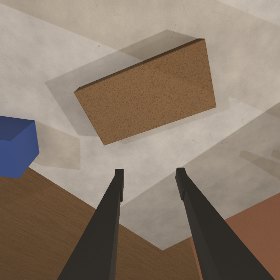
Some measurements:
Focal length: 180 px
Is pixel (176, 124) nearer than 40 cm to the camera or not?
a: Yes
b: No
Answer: a
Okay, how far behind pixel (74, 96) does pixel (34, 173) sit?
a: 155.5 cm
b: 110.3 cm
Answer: b
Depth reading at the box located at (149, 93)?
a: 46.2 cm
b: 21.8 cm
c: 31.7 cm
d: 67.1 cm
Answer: b
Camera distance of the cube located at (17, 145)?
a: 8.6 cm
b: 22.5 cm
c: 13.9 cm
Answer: b
